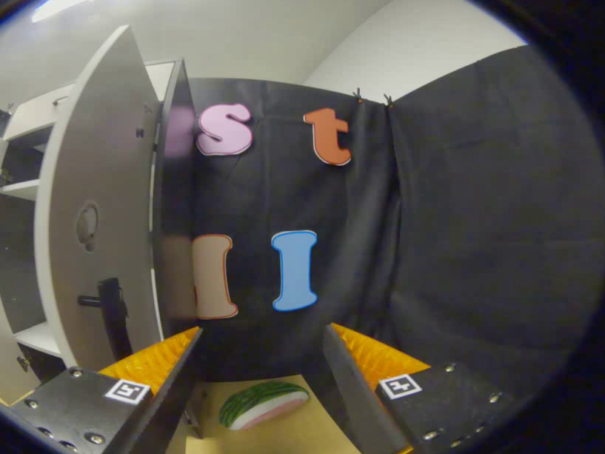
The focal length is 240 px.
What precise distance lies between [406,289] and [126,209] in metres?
0.953

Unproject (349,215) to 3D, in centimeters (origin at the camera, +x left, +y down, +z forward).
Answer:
(-18.0, -5.0, 88.4)

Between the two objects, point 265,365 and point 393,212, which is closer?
point 265,365

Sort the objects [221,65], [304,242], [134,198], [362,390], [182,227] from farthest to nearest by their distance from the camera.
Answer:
1. [221,65]
2. [304,242]
3. [182,227]
4. [134,198]
5. [362,390]

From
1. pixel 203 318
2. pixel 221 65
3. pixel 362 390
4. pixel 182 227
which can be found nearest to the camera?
pixel 362 390

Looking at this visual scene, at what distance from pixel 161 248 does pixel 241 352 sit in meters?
0.596

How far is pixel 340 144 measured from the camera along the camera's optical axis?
0.895 m

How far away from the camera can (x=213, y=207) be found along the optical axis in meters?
0.697

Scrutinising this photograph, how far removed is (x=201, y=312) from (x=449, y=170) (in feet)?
3.353

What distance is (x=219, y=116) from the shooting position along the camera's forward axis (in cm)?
71.3

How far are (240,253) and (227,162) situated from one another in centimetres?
34.0

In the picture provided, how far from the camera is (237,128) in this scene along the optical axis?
28.88 inches

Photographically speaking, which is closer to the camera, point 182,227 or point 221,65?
point 182,227

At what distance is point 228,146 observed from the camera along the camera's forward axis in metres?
0.718

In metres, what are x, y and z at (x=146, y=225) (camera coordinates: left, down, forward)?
(0.242, -0.004, 0.312)

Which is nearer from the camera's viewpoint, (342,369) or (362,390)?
(362,390)

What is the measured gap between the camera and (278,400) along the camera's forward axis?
48.4cm

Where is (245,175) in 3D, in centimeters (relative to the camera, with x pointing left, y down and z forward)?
(18.2, -19.0, 74.0)

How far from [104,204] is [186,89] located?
19.20 inches

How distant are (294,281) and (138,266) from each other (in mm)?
578

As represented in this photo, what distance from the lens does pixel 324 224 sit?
2.758ft

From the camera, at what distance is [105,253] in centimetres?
18.3

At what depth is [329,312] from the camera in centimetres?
82.9
